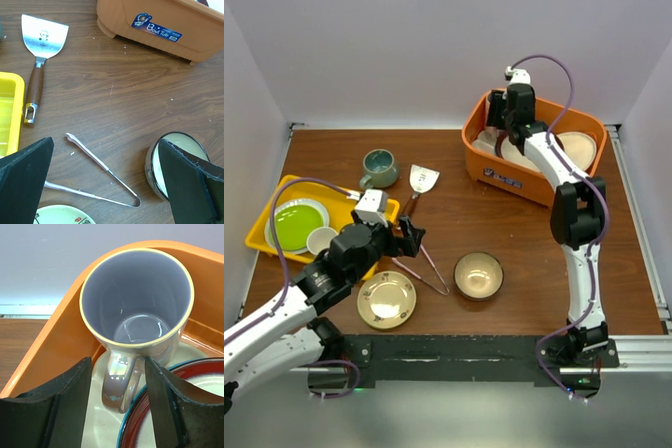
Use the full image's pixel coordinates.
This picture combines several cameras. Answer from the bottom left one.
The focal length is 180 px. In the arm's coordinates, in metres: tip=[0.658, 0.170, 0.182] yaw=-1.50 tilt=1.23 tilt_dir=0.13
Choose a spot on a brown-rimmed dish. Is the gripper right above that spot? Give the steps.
Brown-rimmed dish: pixel (218, 385)
Going straight down, the gripper lands at: (117, 360)
Offset right in the image ~ 0.093 m
Offset up in the image ~ -0.016 m
Image right, in the arm's axes = (cos(yaw), sin(yaw)) = (cos(-1.50), sin(-1.50)) = (0.071, -0.997)
Image up, in the arm's axes = (-sin(yaw), cos(yaw)) = (0.997, 0.071)
Move = offset right * image right + offset up * image up = 0.093 * (0.071, -0.997) + (-0.016) * (0.997, 0.071) = (-0.009, -0.094) m
Target = tip + move = (0.658, 0.170) + (-0.009, -0.094) = (0.649, 0.076) m
Distance to move = sqrt((-0.009)**2 + (-0.094)**2) = 0.094 m
Lined up (within 0.02 m)? 0.094 >= 0.02, so no
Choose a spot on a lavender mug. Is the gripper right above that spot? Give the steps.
Lavender mug: pixel (136, 298)
Going straight down, the gripper lands at: (117, 360)
Offset right in the image ~ 0.015 m
Offset up in the image ~ 0.071 m
Image right, in the arm's axes = (cos(yaw), sin(yaw)) = (cos(-1.50), sin(-1.50)) = (0.071, -0.997)
Image up, in the arm's axes = (-sin(yaw), cos(yaw)) = (0.997, 0.071)
Move = offset right * image right + offset up * image up = 0.015 * (0.071, -0.997) + 0.071 * (0.997, 0.071) = (0.072, -0.010) m
Target = tip + move = (0.658, 0.170) + (0.072, -0.010) = (0.730, 0.160) m
Distance to move = sqrt(0.072**2 + (-0.010)**2) = 0.073 m
Lined up (within 0.02 m)? 0.073 >= 0.02, so no
